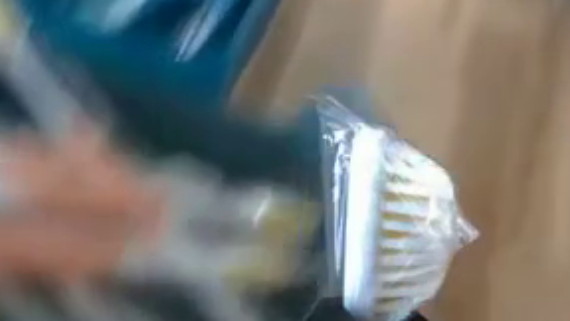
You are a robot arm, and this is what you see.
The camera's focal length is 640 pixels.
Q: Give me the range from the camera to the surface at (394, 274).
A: 9.1 centimetres
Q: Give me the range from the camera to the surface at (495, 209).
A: 33.7 centimetres
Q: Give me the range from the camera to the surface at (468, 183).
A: 34.5 centimetres
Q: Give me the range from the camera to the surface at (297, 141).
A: 27.4 centimetres
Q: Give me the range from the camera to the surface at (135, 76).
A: 27.4 centimetres
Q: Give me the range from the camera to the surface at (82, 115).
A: 25.5 centimetres
